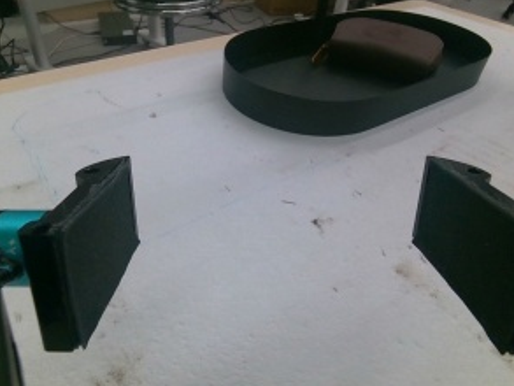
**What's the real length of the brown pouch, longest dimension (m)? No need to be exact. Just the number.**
0.11

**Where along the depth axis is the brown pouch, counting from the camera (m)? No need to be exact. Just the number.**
0.37

